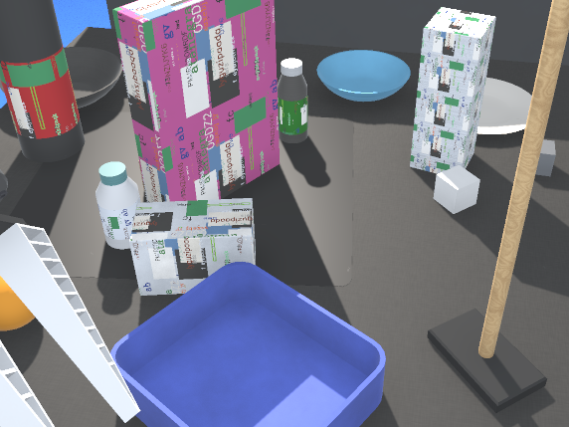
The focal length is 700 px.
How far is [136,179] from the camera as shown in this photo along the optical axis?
0.966m

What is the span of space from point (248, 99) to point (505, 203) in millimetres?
360

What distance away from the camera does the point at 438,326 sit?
0.727 m

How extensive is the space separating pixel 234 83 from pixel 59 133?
0.949ft

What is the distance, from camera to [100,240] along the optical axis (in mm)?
870

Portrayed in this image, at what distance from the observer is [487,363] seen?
0.688 metres

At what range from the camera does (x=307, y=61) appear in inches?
48.49

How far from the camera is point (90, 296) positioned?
798 mm

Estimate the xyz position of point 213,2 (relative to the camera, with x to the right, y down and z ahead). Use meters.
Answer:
(-0.078, -0.232, 0.768)

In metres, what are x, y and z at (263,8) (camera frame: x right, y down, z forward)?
(-0.026, -0.244, 0.828)

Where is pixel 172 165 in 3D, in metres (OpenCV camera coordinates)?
(-0.132, -0.057, 0.833)

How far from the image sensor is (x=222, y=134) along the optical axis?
87.3 centimetres

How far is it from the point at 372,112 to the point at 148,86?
43.4 centimetres

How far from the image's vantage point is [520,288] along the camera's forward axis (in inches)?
30.99

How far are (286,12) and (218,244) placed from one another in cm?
76.5

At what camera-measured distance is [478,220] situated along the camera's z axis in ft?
2.890

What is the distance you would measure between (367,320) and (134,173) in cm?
40.6

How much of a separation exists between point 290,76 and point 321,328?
39.7 cm
